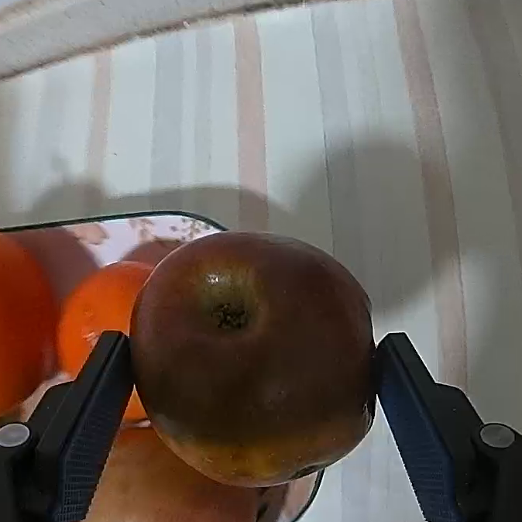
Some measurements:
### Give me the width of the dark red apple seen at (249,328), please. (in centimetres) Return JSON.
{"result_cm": 5.4}

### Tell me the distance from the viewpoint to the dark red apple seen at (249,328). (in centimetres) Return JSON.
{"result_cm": 9.6}

